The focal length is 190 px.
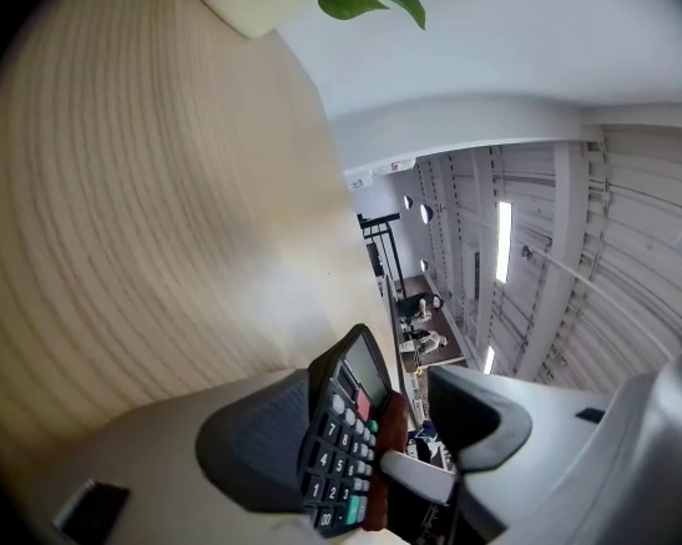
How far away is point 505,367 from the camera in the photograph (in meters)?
3.11

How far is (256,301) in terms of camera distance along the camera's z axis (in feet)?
0.34

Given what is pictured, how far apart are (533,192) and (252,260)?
3243mm

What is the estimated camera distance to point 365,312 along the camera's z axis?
1.291 ft

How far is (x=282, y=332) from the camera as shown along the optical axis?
0.396 feet

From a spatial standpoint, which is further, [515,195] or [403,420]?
[515,195]

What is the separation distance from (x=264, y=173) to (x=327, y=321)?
0.15 m

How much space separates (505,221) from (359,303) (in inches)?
103.77

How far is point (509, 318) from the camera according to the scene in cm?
289.5

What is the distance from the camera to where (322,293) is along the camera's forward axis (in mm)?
201

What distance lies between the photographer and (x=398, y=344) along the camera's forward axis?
107.9 centimetres

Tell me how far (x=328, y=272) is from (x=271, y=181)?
12.5cm

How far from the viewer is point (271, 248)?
0.13 m

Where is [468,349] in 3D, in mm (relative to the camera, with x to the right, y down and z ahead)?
(3292, 2057, 4005)

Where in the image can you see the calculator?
(336, 444)

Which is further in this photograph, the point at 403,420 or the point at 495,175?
the point at 495,175

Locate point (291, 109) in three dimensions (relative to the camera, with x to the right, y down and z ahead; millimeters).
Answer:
(-78, -231, 217)

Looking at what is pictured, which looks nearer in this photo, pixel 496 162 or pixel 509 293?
pixel 496 162
